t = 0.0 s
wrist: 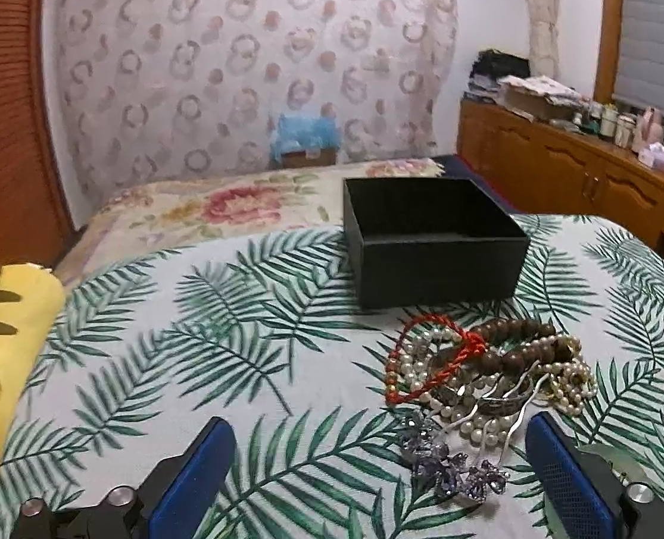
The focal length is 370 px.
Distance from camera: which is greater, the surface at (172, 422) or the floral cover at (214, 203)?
That would be the floral cover at (214, 203).

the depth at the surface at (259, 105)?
About 192 cm from the camera.

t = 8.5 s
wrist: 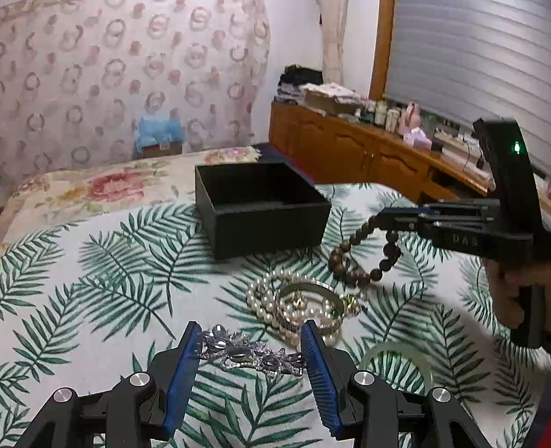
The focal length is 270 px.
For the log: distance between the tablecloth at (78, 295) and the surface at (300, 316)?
approx 21 cm

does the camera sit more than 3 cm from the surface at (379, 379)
Yes.

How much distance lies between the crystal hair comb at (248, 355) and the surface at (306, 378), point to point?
Best guess: 9 cm.

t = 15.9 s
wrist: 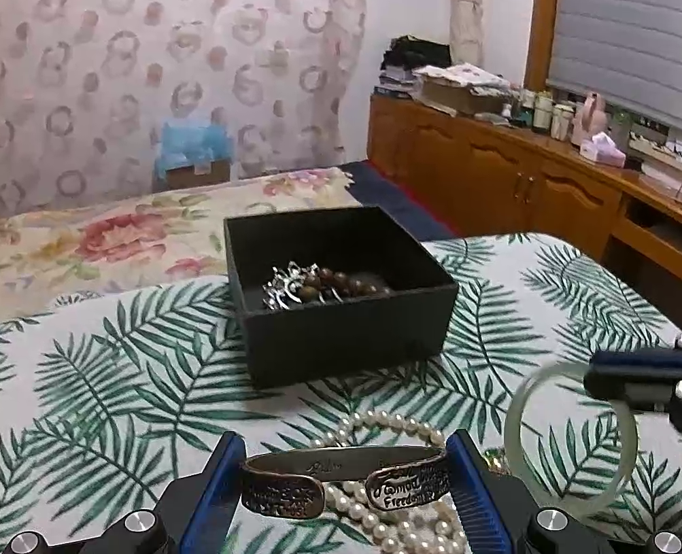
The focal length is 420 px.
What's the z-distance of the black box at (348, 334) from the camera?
Looks like 24 cm.

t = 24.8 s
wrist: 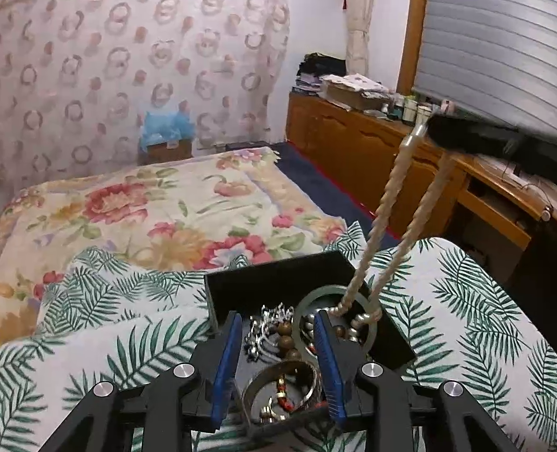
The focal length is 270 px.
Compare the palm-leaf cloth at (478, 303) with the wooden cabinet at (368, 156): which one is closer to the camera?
The palm-leaf cloth is closer to the camera.

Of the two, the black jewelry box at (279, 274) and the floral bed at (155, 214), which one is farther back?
The floral bed, by depth.

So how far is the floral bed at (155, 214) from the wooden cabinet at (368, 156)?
Just about 123 cm.

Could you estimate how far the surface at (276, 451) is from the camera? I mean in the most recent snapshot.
Approximately 15 cm.

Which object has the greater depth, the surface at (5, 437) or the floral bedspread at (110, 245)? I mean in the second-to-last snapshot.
The floral bedspread at (110, 245) is the more distant one.

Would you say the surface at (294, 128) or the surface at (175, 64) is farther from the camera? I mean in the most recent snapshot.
the surface at (294, 128)

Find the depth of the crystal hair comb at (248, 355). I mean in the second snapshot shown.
Looks like 11 cm.

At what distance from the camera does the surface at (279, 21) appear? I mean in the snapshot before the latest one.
Estimated at 181 cm.

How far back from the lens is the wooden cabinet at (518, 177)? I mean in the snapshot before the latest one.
Maybe 147 cm.

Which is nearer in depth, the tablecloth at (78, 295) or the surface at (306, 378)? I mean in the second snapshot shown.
Looks like the surface at (306, 378).

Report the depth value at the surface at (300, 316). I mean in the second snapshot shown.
The depth is 22 cm.

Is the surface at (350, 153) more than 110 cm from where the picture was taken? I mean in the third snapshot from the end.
Yes.

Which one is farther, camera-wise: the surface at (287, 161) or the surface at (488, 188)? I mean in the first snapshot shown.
Probably the surface at (287, 161).

